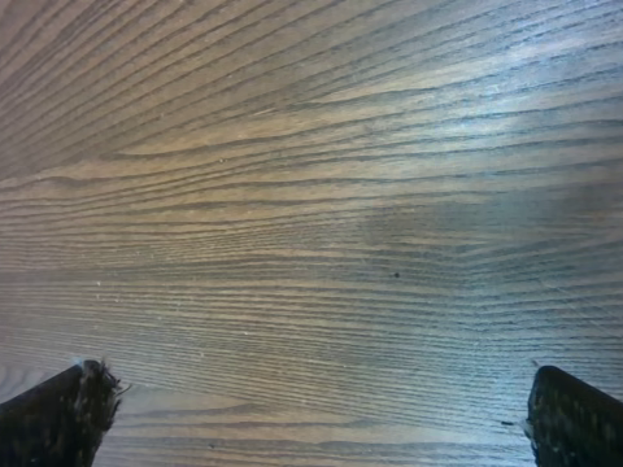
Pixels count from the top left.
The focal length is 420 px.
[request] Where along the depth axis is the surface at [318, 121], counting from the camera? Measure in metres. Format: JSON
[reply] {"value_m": 0.194}
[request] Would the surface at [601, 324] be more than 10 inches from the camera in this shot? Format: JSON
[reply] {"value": false}
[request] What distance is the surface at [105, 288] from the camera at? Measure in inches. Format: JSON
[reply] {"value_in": 11.9}
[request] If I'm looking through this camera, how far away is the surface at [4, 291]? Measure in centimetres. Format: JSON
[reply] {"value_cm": 37.3}
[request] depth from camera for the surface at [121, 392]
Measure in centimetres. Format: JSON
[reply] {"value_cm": 32.3}
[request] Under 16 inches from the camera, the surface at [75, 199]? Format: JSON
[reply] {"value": true}
